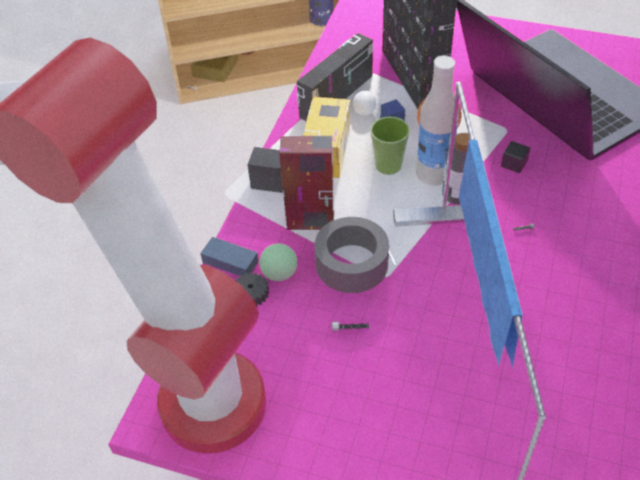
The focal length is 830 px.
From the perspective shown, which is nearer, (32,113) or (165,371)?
(32,113)

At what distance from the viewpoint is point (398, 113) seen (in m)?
1.47

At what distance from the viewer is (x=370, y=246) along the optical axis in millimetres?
1292

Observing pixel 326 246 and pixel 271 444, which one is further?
pixel 326 246

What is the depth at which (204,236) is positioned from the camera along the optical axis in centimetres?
215.3

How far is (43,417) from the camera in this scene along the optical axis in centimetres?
182.7

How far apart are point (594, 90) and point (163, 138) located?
4.273 ft

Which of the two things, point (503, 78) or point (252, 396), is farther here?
point (503, 78)

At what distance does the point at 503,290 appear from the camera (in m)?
0.91

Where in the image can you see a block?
(515, 157)

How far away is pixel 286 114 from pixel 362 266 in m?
0.42

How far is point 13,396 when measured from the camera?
186.4 centimetres

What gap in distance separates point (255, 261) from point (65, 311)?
0.91 m

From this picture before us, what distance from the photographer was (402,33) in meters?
1.49

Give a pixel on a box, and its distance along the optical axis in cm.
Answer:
(307, 181), 125.0 cm

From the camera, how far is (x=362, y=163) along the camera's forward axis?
1.43 metres

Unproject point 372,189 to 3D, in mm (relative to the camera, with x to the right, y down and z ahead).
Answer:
(88, -84, 1389)

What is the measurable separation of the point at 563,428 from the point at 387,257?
0.35m

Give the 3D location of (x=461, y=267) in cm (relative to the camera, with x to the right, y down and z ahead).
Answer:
(21.7, 4.2, 127.5)
